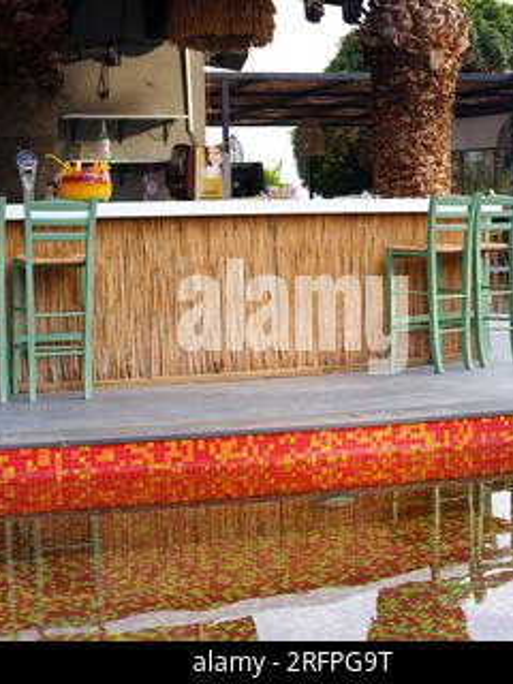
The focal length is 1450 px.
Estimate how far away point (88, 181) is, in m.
8.37
